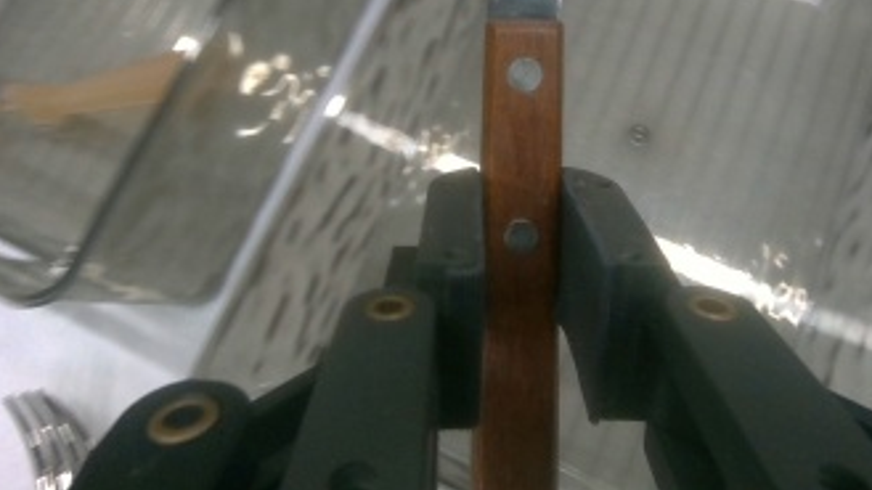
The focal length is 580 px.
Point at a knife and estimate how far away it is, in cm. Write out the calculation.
Pixel: (512, 433)
Edges: (482, 174), (559, 175)
Span in the image = √((559 - 482)² + (175 - 174)²) = 77 px
True span ≈ 1.1 cm
Depth = focal length · true span / span in the image = 580 · 1.1 / 77 = 8.3 cm
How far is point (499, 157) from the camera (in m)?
0.084
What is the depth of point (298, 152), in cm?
22.2
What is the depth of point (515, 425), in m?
0.088
